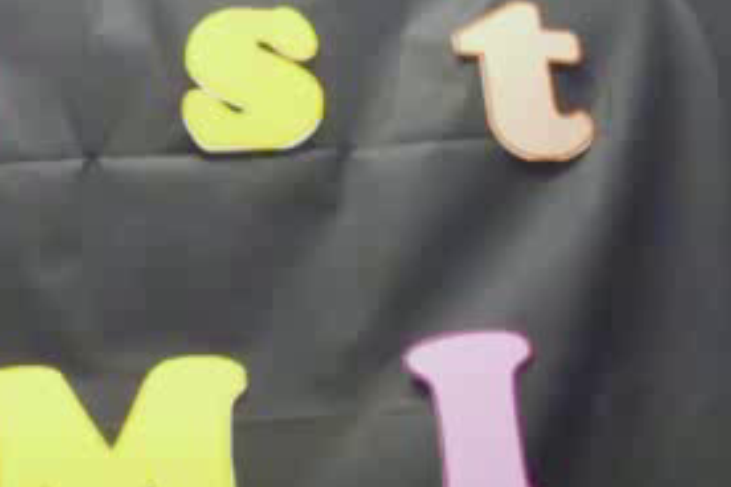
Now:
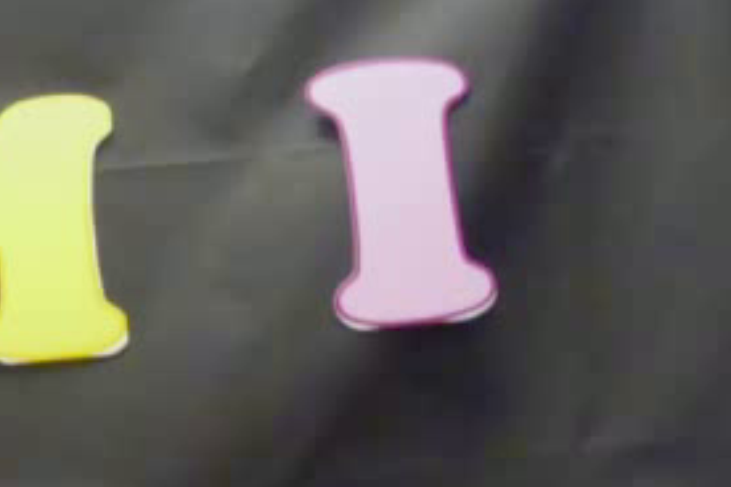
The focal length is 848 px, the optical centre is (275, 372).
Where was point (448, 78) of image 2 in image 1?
[516, 344]
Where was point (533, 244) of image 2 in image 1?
[582, 472]
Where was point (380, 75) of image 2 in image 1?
[462, 344]
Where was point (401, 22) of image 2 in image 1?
[478, 293]
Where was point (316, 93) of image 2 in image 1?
[412, 361]
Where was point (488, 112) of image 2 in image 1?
[547, 369]
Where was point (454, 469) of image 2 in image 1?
out of view
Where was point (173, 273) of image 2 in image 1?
out of view
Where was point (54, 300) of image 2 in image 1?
out of view
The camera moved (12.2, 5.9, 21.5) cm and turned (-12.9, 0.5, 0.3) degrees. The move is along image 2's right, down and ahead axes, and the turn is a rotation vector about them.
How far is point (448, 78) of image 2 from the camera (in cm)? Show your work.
Same point in image 1: (516, 344)
Lens distortion: too large to triangulate
Depth by eye ~ 81.5 cm
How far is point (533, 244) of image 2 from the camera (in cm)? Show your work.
Same point in image 1: (582, 472)
Lens distortion: too large to triangulate
Depth by eye ~ 83.2 cm
